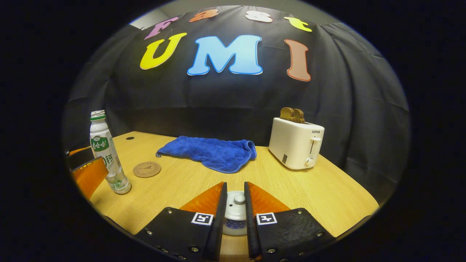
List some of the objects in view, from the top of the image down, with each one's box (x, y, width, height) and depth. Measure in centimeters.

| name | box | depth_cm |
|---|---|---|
| colorful letter cutout | [187, 35, 76, 40] | 41.7 |
| white toaster | [268, 118, 56, 52] | 29.2 |
| blue towel | [156, 136, 101, 37] | 36.3 |
| round wooden coaster | [133, 162, 28, 16] | 24.6 |
| white round device | [223, 191, 24, 44] | 12.1 |

